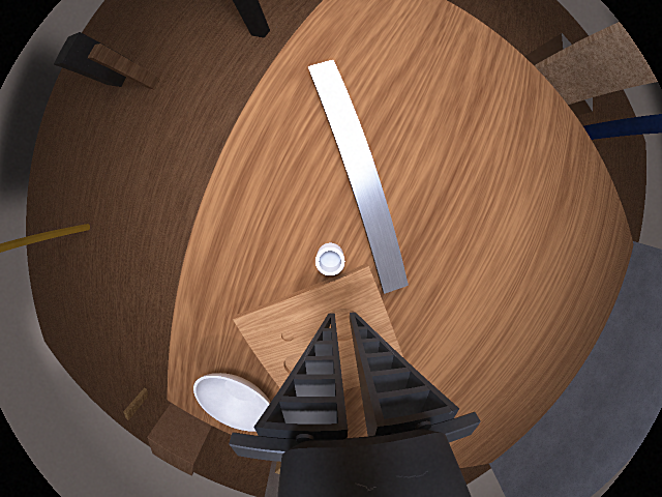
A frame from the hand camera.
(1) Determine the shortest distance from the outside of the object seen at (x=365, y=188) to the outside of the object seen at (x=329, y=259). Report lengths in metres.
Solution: About 0.033 m.
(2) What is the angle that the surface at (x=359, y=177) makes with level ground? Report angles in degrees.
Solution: About 0 deg.
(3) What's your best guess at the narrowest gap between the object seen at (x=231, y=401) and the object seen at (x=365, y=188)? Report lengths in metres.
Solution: About 0.231 m.
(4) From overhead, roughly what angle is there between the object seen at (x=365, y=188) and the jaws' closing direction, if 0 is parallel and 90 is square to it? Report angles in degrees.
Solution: About 73 deg.
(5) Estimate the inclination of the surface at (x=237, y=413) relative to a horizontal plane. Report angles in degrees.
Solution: About 45 deg.
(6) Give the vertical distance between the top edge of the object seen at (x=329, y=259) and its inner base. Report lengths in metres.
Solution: About 0.020 m.
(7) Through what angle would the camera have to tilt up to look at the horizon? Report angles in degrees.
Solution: About 78 deg.
